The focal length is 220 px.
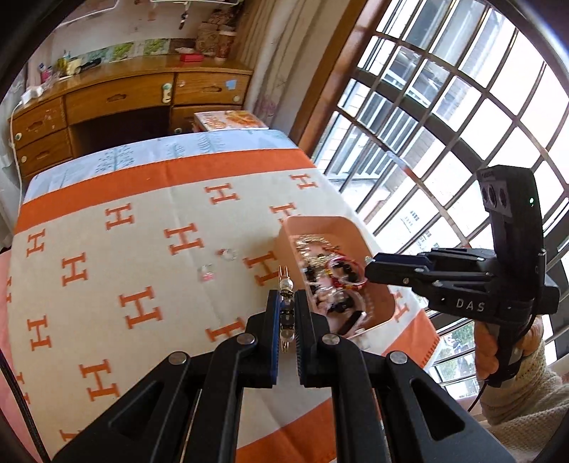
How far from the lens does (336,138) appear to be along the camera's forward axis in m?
0.923

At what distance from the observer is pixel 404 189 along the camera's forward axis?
649 millimetres

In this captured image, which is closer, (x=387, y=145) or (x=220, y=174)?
(x=220, y=174)

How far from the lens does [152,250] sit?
0.252m

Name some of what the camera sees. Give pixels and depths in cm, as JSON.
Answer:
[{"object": "pearl-and-bead hair clip", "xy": [286, 290], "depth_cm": 12.9}, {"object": "pink tray", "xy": [319, 224], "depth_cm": 33.8}]

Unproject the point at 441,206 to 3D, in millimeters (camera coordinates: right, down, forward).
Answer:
(477, -107, 530)

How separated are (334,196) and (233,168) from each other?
21.3cm

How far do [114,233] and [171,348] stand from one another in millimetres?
179

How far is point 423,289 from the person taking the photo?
0.127 meters

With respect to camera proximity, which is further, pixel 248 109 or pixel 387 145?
pixel 248 109

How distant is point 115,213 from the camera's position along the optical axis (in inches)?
10.18

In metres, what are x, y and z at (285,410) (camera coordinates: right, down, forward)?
(0.003, 0.189, 0.193)

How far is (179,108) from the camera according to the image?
0.735 meters

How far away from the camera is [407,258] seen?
17.7 centimetres

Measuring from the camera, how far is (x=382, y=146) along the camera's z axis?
653 mm

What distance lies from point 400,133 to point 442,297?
693mm

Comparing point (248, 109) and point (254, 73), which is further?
point (248, 109)

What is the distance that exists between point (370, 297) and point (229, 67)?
3.233ft
